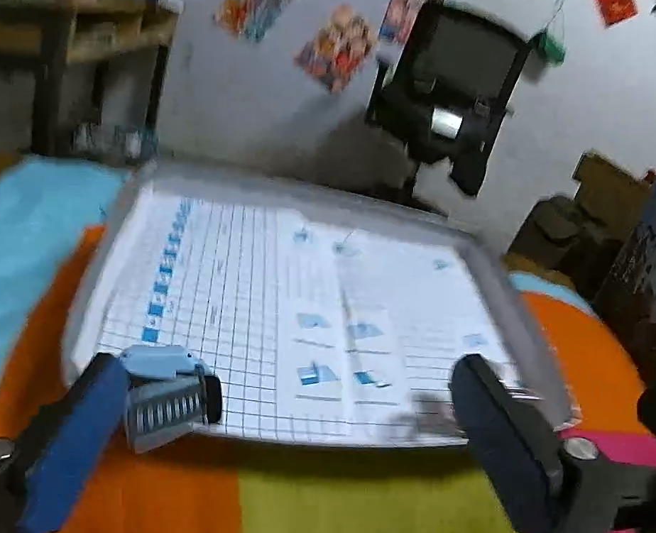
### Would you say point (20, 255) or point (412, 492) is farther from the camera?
Point (20, 255)

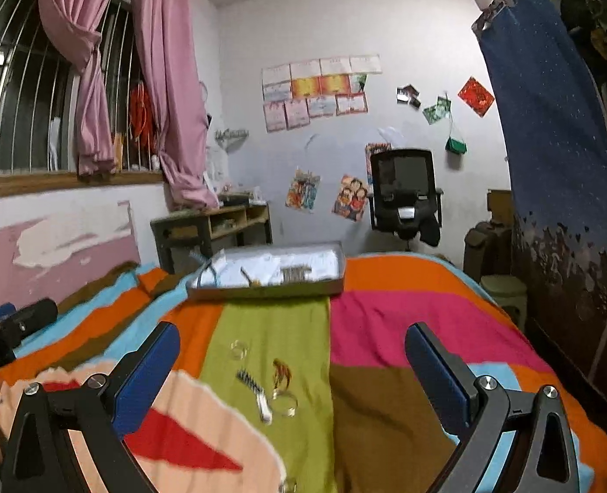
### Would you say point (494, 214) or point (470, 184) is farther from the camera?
Point (470, 184)

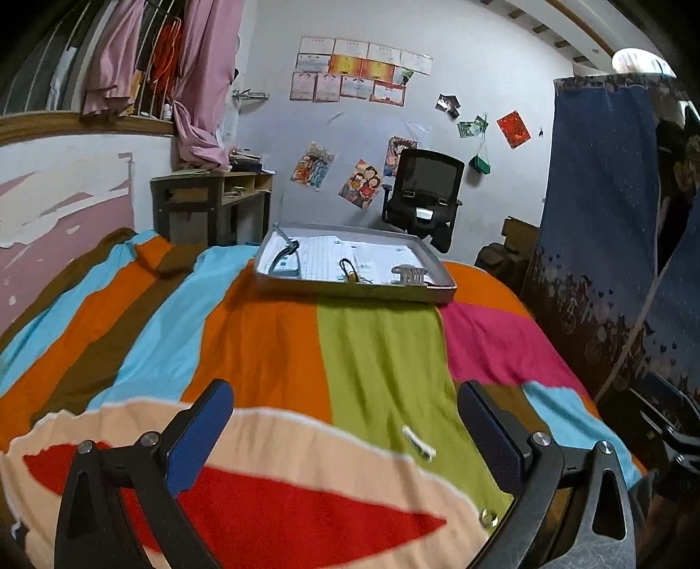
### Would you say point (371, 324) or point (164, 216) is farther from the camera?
Point (164, 216)

